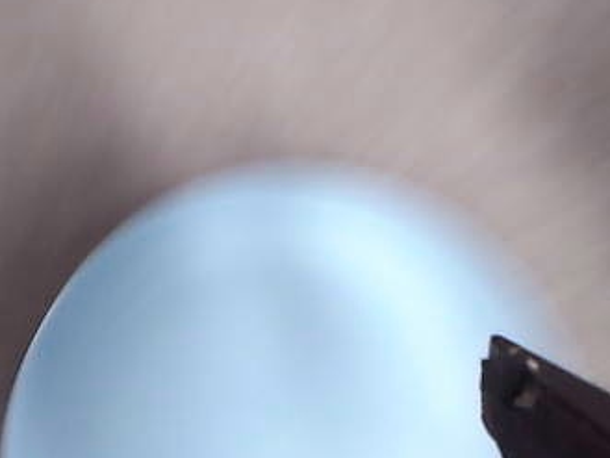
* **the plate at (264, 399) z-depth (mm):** 327
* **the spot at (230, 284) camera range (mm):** 342
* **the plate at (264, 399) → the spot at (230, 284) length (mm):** 48
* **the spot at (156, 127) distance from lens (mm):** 378
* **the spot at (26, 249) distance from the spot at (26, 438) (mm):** 84
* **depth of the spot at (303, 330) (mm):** 341
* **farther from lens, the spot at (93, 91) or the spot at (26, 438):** spot at (93, 91)
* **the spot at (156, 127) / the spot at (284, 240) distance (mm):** 83
